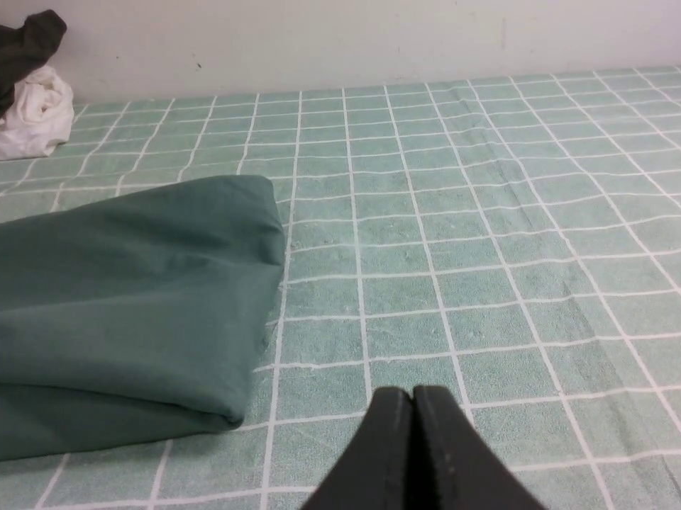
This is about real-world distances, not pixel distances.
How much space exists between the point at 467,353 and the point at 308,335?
0.094m

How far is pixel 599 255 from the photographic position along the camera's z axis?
42.7cm

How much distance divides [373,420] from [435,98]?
65.6 centimetres

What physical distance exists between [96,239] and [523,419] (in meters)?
0.278

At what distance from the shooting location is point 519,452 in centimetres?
29.8

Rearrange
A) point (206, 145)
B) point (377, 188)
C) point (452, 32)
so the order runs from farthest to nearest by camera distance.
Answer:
point (452, 32)
point (206, 145)
point (377, 188)

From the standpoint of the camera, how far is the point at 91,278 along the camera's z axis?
0.404 metres

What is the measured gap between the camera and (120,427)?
320mm

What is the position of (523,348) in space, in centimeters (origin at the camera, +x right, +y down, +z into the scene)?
(10.4, 5.3, 35.8)

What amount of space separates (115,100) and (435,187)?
1.402 feet

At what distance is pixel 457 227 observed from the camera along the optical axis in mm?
474

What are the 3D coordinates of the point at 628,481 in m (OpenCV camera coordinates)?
(0.129, 0.101, 0.278)

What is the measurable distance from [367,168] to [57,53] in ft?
1.314

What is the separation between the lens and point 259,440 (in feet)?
1.048

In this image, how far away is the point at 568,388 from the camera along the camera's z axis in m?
0.327

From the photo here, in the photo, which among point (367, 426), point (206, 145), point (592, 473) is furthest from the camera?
point (206, 145)

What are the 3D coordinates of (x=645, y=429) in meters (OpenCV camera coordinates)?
(0.147, 0.084, 0.300)

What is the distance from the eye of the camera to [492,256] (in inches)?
17.22

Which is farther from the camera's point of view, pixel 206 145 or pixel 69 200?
pixel 206 145

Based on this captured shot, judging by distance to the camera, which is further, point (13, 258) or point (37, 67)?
point (37, 67)

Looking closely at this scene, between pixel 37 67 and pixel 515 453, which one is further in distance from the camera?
pixel 37 67

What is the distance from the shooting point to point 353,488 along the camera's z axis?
0.263 feet

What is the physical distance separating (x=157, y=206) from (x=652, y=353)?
31.2 centimetres
